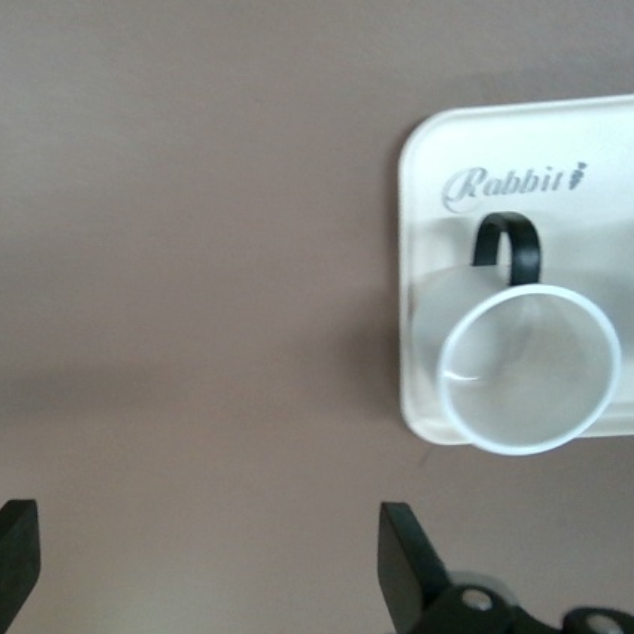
Q: Does the end effector have to travel left to line up with the cup? (yes/no)
A: No.
Q: Can you tell me how I should move the hand, sideways, vertically and forward or back, to get to the tray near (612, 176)? Use a full sentence.
A: The fingertips will meet the tray after a gripper-frame move of 23.6 cm right, 13.1 cm up and 19.9 cm forward.
Q: Say how far the tool tip is from the handle. Tell me briefly.
A: Straight-line range from the fingertips to the handle: 22.3 cm.
Q: Looking at the wrist feed, should the fingers be moved up or down to point at the cup? Use a full sentence.
A: To face the cup head-on, the arm should shift in its camera frame up.
Q: How far must you still advance to be level with the cup? Use a full sentence.
A: Counting only the direction the gripper points, the cup is ahead of the jaw tips by 22.0 cm.
